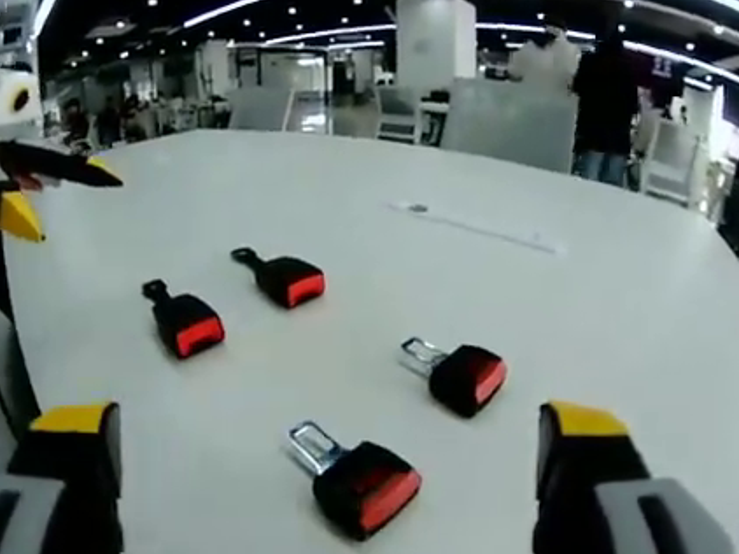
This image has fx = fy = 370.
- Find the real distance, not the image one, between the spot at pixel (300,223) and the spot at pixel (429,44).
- 482.1 centimeters
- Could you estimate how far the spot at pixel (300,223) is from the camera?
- 56.6 centimeters
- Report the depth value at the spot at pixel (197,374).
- 27.4 centimeters
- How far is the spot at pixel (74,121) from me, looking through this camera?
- 395.8 centimeters
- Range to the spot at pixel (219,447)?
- 21.6 centimeters
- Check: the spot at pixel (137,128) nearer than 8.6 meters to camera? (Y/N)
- Y
